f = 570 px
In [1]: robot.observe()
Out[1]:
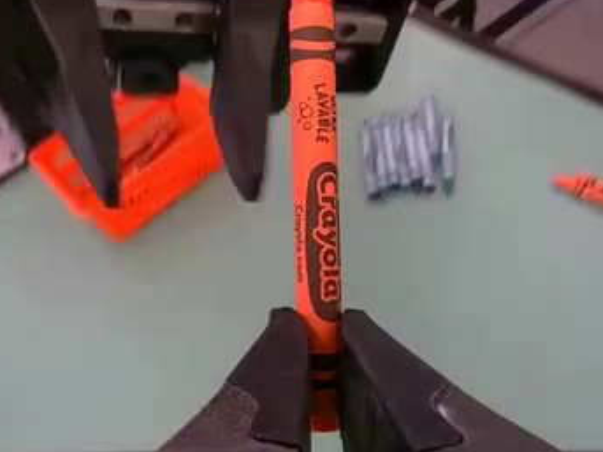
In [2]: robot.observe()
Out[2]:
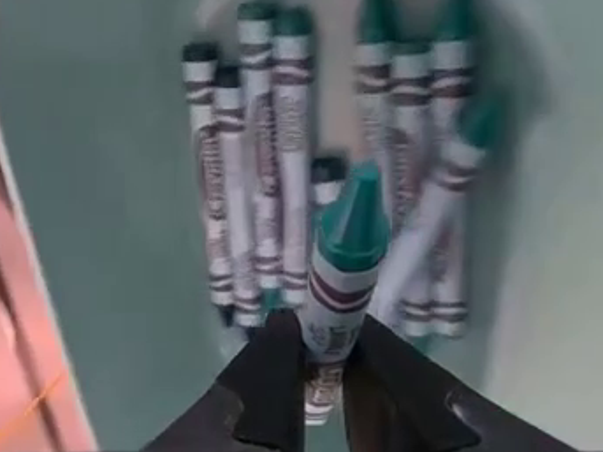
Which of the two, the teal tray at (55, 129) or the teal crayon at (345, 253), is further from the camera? The teal tray
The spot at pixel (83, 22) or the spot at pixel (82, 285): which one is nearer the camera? The spot at pixel (83, 22)
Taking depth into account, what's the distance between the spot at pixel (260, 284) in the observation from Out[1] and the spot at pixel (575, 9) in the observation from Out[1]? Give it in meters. 1.771 metres
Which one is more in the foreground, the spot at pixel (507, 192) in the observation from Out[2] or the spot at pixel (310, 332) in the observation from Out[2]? The spot at pixel (310, 332) in the observation from Out[2]
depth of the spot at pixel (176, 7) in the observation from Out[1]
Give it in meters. 0.197 metres
